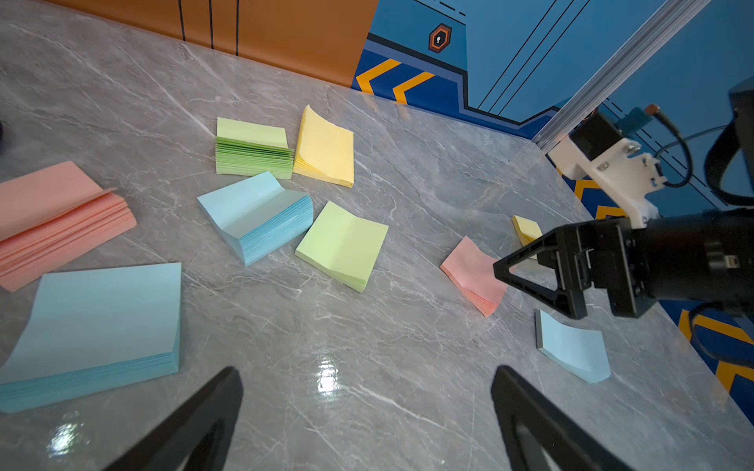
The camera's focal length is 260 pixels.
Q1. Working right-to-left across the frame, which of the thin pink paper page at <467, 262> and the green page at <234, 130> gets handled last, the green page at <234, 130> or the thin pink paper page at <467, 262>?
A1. The green page.

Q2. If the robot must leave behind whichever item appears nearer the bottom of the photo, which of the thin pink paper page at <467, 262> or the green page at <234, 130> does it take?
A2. The green page.

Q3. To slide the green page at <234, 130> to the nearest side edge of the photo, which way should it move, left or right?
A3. Left.

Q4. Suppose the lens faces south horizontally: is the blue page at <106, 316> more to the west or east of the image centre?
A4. East.

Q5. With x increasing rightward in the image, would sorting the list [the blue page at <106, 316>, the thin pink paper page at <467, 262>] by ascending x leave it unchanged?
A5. Yes.

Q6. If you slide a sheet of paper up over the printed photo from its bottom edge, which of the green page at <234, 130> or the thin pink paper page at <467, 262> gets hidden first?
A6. The thin pink paper page.

